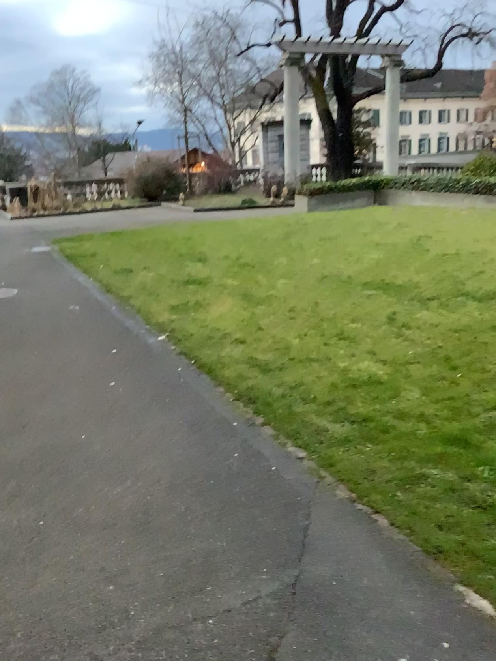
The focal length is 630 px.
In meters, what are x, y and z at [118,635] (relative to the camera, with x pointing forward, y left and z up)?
(2.06, 0.42, -0.99)

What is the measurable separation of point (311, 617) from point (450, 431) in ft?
5.21

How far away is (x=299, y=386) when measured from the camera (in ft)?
13.6

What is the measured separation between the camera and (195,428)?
368 centimetres

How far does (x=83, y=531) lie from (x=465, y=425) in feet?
6.68

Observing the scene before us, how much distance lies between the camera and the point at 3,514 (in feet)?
9.25

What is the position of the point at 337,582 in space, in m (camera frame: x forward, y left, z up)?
(2.27, -0.32, -0.89)

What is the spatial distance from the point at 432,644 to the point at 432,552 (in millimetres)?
466

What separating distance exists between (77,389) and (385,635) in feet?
9.54

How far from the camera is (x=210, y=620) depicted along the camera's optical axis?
2110 mm

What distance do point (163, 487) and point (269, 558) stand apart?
2.48 ft

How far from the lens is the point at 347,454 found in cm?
323

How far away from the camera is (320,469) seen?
310cm

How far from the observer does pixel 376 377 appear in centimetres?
413

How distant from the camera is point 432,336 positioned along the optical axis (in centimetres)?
483

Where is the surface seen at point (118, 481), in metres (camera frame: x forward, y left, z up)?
(3.07, 0.63, -0.73)

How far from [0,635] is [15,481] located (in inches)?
43.2

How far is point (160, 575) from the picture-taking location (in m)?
2.36
